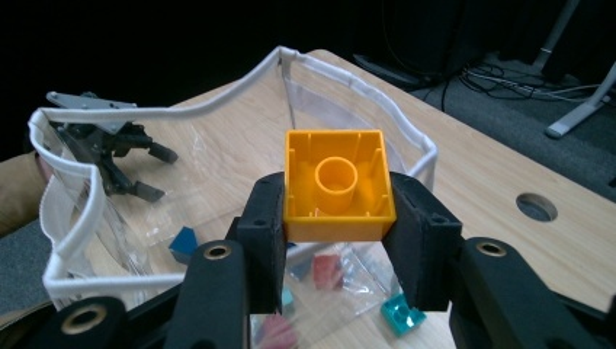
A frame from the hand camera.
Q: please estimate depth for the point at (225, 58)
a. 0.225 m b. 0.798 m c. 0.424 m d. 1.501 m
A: d. 1.501 m
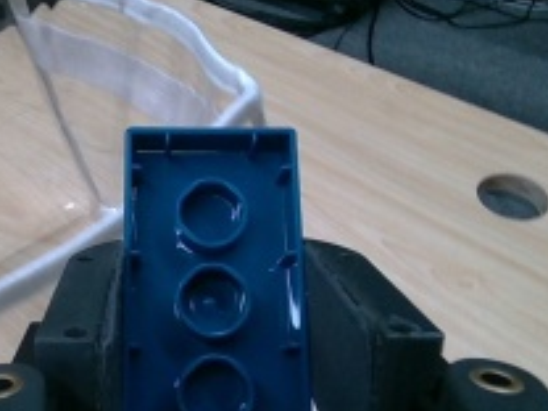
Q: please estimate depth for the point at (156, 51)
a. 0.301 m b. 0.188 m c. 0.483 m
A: a. 0.301 m
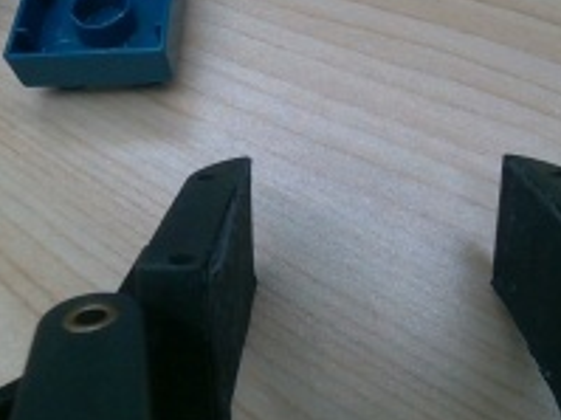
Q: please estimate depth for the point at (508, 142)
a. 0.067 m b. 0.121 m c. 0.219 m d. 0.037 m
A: b. 0.121 m
